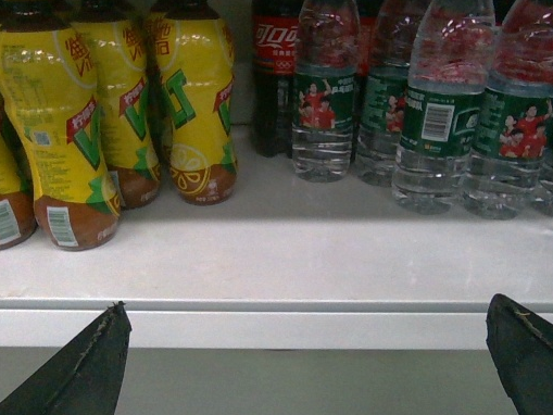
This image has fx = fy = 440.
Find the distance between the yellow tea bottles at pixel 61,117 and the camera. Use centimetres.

Looks like 30.2 centimetres.

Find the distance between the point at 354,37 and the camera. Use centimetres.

Looks like 42.3 centimetres.

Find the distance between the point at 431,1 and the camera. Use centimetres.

Looks like 36.4 centimetres.

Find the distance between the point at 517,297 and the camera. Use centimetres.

Looks like 32.0 centimetres.

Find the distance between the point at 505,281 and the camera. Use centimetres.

Looks like 33.5 centimetres.

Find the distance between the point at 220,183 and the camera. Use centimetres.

Looks like 42.0 centimetres.

